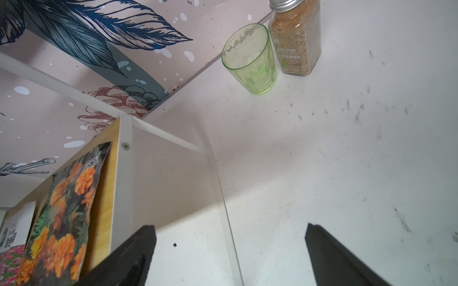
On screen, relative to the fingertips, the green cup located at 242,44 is higher.
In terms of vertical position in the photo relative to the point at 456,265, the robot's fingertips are further up.
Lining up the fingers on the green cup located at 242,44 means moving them 2 cm right and 10 cm up.
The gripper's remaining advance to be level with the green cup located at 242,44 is 23 cm.
